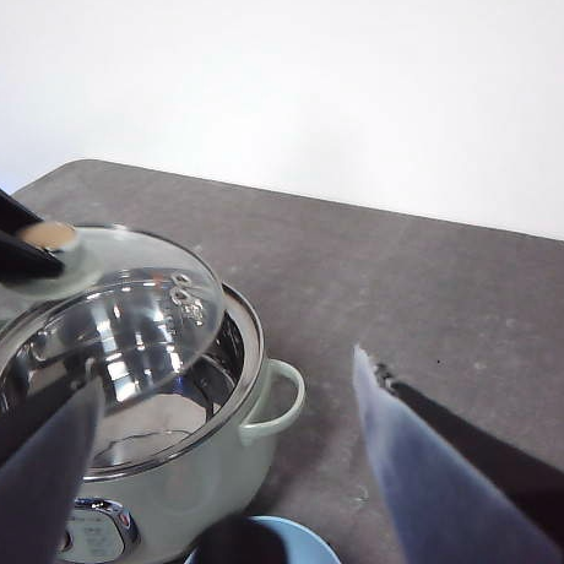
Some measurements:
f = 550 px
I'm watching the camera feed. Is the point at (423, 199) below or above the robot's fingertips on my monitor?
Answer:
above
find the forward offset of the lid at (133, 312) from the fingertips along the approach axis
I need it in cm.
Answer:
35.9 cm
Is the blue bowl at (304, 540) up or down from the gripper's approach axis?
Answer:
down
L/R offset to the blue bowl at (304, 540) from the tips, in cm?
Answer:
right: 5.3 cm
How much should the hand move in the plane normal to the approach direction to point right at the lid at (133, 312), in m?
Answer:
left: 0.093 m and down: 0.157 m
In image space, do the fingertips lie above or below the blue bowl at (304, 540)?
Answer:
above
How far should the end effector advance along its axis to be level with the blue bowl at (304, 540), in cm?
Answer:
18.6 cm
